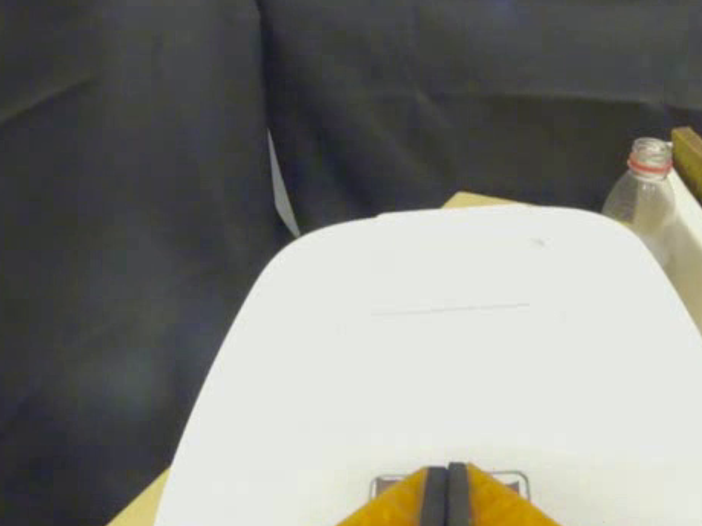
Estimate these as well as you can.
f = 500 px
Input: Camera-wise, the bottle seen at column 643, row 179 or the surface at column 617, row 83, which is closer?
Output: bottle seen at column 643, row 179
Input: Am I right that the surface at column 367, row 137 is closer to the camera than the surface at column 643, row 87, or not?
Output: nope
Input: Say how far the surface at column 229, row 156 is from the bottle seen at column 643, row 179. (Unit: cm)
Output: 70.1
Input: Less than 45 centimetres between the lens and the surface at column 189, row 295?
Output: nope
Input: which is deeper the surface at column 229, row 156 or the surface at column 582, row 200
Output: surface at column 229, row 156
